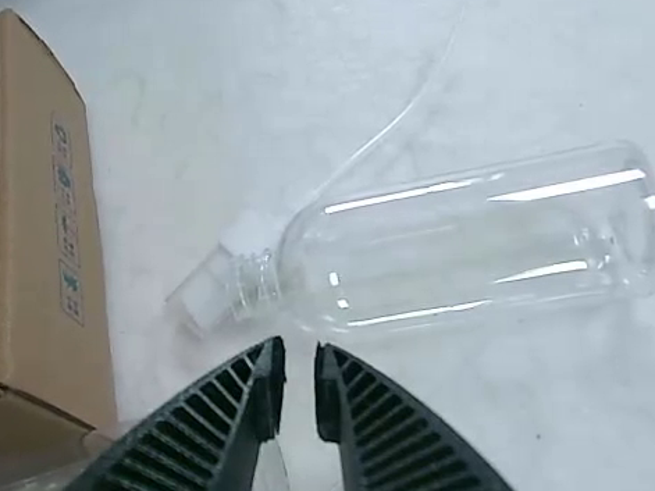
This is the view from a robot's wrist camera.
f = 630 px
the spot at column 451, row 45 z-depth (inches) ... 9.7
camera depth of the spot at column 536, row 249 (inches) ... 7.7
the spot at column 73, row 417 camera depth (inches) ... 6.5
